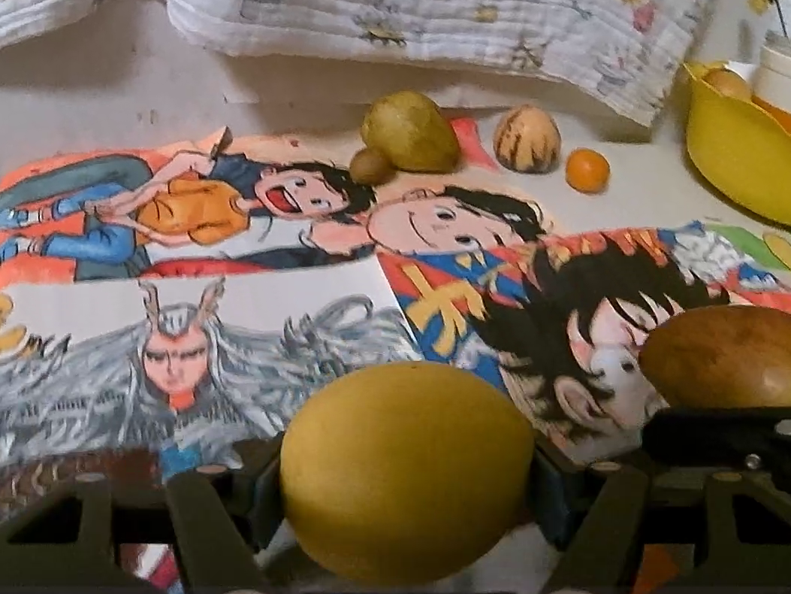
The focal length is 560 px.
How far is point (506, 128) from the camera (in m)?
0.404
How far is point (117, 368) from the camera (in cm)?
21.4
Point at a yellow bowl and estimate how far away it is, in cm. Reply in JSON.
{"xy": [771, 171], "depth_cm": 37.9}
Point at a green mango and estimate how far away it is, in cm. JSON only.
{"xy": [411, 133], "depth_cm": 36.5}
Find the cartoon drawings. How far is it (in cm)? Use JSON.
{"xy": [223, 328], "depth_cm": 24.6}
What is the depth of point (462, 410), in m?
0.119
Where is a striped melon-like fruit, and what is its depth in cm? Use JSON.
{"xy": [527, 138], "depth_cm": 39.7}
